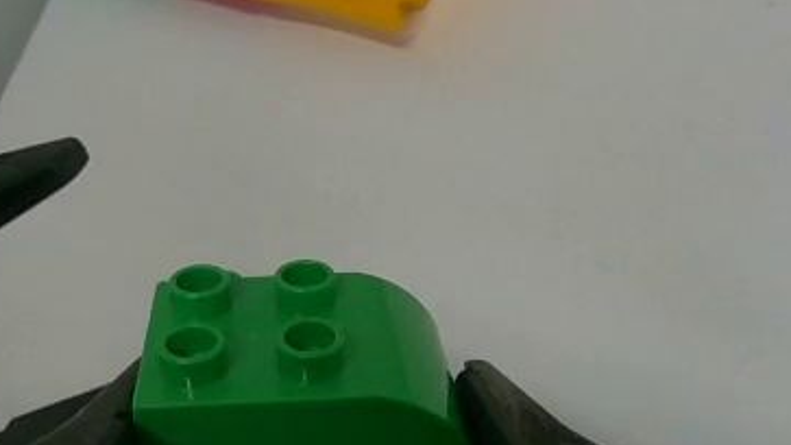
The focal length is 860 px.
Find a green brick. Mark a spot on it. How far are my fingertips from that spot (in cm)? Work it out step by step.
Where the fingertips would meet: pixel (315, 380), depth ≈ 14.9 cm
Green brick: pixel (295, 391), depth ≈ 11.3 cm
Ahead = object depth - fingertip depth = 11.3 - 14.9 = -3.6 cm
Right of the fingertips ≈ -0.2 cm
Down from the fingertips ≈ -0.4 cm
Distance = √(ahead² + right² + down²) = √((-3.6)² + (-0.2)² + (-0.4)²) = 3.6 cm
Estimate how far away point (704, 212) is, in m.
0.346
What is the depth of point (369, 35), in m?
0.475
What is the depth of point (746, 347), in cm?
32.2
